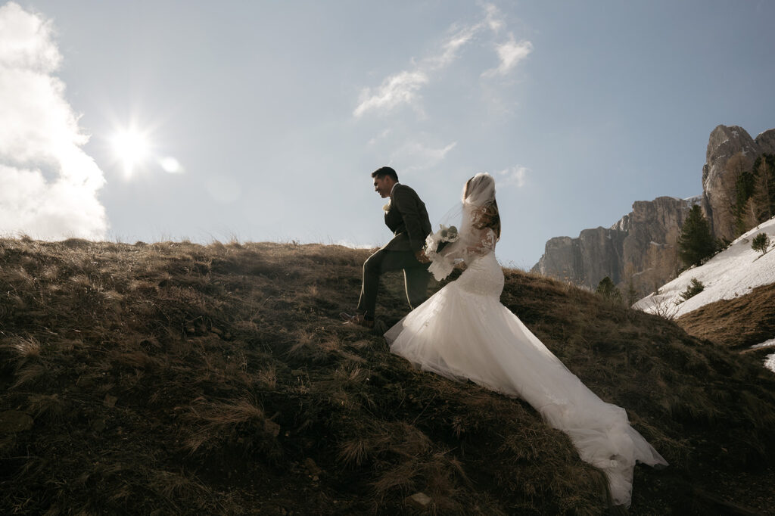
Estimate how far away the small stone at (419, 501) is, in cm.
295.5
